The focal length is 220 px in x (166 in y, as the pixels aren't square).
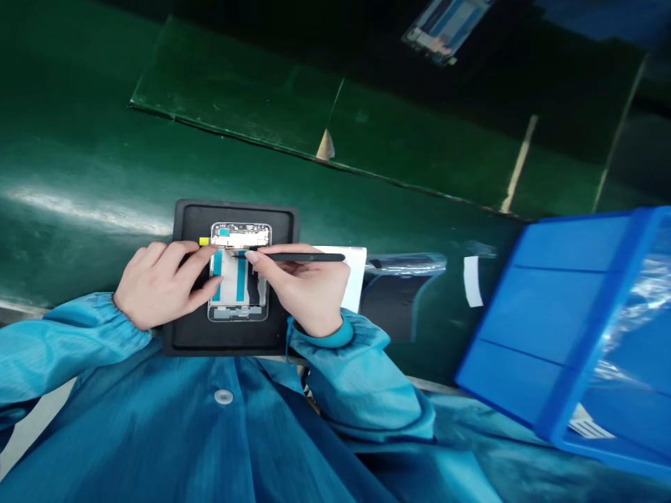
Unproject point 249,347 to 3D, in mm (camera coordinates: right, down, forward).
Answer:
(-91, 158, 269)

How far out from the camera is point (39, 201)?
0.125m

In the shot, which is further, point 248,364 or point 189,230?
point 248,364

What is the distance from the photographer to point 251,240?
0.265m

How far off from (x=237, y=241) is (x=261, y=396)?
23.6 centimetres

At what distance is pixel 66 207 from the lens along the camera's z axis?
144mm

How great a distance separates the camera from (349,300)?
36.4cm

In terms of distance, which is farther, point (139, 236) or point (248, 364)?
point (248, 364)

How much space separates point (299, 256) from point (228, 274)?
9.1 centimetres

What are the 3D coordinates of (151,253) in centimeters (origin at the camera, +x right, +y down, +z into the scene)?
(-15.9, 0.4, 16.6)

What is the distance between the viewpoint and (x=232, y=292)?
0.258 m

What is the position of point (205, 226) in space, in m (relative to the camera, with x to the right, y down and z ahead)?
(-0.137, -0.039, 0.236)

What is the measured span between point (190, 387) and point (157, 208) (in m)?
0.287

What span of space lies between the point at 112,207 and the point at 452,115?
499mm

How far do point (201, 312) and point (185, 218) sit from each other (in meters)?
0.155

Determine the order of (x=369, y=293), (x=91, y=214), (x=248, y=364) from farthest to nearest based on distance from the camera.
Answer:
1. (x=369, y=293)
2. (x=248, y=364)
3. (x=91, y=214)

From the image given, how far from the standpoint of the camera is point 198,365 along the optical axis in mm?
261

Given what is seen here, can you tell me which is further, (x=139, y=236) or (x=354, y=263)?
(x=354, y=263)

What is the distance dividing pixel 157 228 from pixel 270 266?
0.147 m

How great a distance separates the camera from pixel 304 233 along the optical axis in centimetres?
33.2

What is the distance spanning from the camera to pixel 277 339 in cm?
30.1

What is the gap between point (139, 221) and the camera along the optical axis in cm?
19.6

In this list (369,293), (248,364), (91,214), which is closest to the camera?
(91,214)
